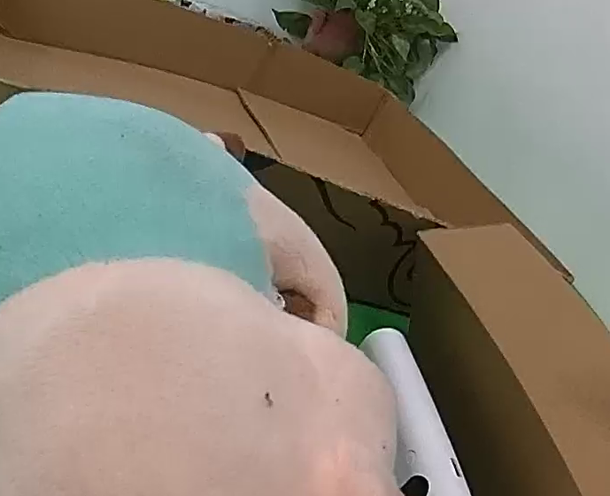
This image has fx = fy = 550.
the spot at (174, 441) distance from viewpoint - 3 inches
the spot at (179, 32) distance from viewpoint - 20 inches
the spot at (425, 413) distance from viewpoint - 8 inches
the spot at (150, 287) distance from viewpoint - 3 inches
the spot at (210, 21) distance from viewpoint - 20 inches
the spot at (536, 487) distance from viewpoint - 7 inches
